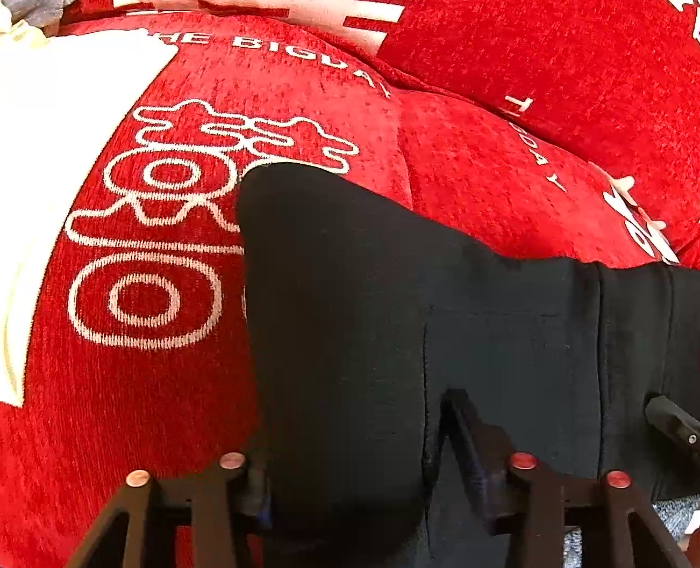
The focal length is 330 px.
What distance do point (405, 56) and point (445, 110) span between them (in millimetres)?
85

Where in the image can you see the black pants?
[429,310]

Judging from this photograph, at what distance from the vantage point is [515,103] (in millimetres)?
342

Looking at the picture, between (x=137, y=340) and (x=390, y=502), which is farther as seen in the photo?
(x=137, y=340)

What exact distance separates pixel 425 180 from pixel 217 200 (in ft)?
0.568

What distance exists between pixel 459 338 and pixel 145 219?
158 mm

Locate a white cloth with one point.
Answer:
(25,160)

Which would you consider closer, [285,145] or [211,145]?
[211,145]

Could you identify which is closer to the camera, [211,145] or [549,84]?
[211,145]

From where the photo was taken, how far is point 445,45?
0.980 feet

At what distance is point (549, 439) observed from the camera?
0.121 meters

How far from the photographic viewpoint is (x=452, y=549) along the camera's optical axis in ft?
0.297

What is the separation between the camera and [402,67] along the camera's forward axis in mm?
342

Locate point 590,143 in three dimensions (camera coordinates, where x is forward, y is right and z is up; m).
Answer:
(0.355, 0.339, 0.214)

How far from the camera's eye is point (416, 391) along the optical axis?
10.4 centimetres

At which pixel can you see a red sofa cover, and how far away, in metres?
(483,176), 0.279 metres

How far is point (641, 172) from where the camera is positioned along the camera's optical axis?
1.189 ft

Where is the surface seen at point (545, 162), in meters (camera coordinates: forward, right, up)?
(0.349, 0.243, 0.160)

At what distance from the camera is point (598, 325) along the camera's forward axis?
5.67 inches
